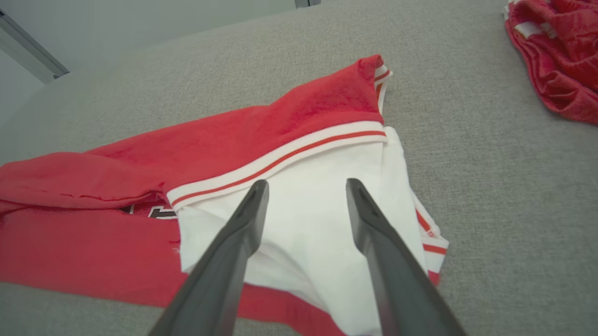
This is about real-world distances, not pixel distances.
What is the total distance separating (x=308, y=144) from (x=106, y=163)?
18.5 cm

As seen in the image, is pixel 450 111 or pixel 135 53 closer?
pixel 450 111

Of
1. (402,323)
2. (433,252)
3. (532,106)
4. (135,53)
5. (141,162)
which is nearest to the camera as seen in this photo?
(402,323)

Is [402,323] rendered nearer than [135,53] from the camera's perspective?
Yes

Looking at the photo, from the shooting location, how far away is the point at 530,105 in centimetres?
16.1

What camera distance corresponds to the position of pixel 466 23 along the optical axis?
0.747 ft

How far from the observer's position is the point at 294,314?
134mm

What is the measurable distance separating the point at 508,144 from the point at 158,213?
262mm

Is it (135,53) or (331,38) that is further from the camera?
(135,53)

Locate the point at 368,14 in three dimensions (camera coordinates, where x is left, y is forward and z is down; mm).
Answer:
(-88, 280, -190)

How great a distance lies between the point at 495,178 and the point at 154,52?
486 millimetres

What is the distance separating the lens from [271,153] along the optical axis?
167mm

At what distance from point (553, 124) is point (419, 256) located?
0.140 meters

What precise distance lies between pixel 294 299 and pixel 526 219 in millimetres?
144

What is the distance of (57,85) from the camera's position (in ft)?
1.432

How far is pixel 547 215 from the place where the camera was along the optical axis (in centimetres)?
12.6

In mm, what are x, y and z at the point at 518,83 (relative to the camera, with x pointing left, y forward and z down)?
(-173, 172, -66)

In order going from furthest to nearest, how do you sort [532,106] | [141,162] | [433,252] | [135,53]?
[135,53] → [141,162] → [532,106] → [433,252]

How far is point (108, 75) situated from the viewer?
14.60 inches

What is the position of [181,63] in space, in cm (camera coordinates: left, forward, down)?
(16.4, 31.9, -14.6)

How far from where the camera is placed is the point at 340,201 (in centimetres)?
14.6

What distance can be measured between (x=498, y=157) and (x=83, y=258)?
0.319m

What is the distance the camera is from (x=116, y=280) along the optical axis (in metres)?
0.164
